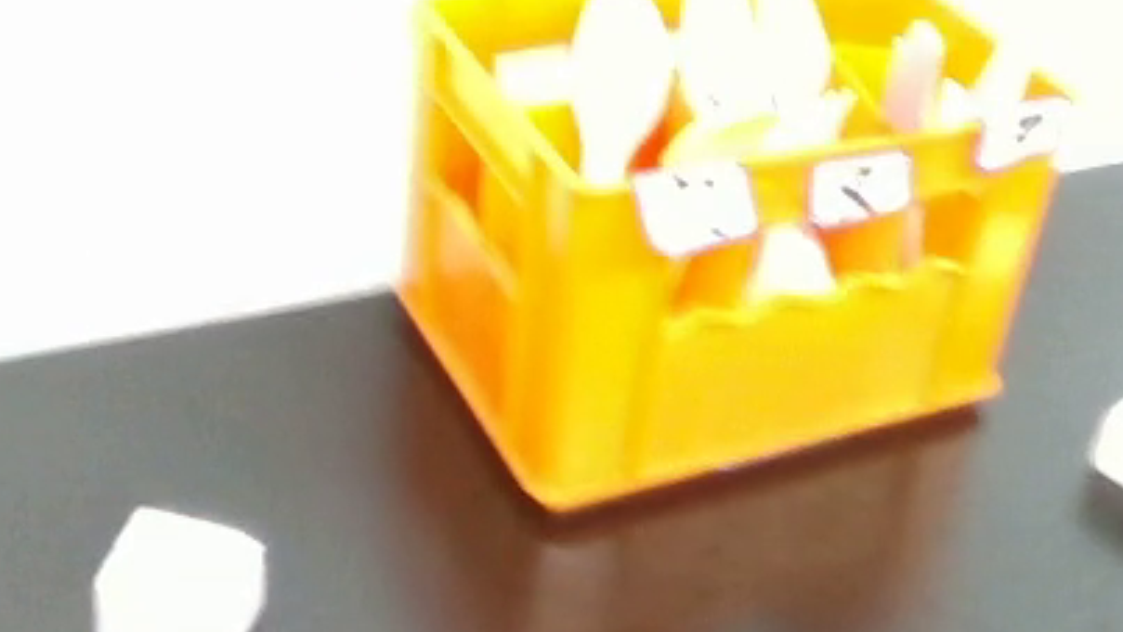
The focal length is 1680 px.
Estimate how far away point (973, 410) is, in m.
0.664
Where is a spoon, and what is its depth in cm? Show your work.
Position in the image: (620, 48)
Edge pixels: (569, 83), (670, 83)
Size in the image = 670 - 569 = 101 px
Physical size ≈ 3.5 cm
Depth = focal length × physical size / size in the image = 1680 × 3.5 / 101 = 58.2 cm
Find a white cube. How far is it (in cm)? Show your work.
Position in the image: (182, 577)
Edge pixels: (99, 573), (256, 612)
Size in the image = √((256 - 99)² + (612 - 573)²) = 162 px
Physical size ≈ 4.9 cm
Depth = focal length × physical size / size in the image = 1680 × 4.9 / 162 = 50.8 cm
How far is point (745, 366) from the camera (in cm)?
58.2
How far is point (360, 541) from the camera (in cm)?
56.2
